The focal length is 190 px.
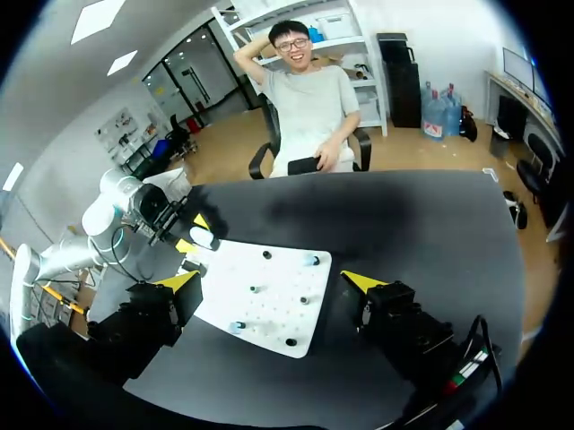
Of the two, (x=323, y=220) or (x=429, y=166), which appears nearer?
(x=323, y=220)

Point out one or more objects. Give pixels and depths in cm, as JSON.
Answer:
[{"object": "board", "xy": [270, 300], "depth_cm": 25.2}]

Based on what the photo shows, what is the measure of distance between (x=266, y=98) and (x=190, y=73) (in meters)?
4.06

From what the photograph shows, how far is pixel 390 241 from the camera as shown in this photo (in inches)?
9.61

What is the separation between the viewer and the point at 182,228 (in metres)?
0.47

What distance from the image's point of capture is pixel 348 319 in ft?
0.66

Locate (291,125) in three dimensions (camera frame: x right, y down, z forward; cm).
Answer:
(7.5, -41.2, 87.4)

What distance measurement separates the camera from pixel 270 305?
0.25 m

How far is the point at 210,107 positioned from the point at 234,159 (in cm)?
271.4

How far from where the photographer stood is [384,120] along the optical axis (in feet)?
4.90

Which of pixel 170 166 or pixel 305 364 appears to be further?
pixel 170 166

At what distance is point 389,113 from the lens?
5.477 ft

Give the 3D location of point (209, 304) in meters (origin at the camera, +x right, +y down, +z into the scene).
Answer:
(-0.115, 0.163, 0.281)

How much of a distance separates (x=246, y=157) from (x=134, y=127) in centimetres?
375.1

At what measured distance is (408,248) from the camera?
8.82 inches

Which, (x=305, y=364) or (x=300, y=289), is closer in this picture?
(x=305, y=364)

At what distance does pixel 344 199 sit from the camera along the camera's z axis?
0.33 meters

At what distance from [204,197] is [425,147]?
1818mm
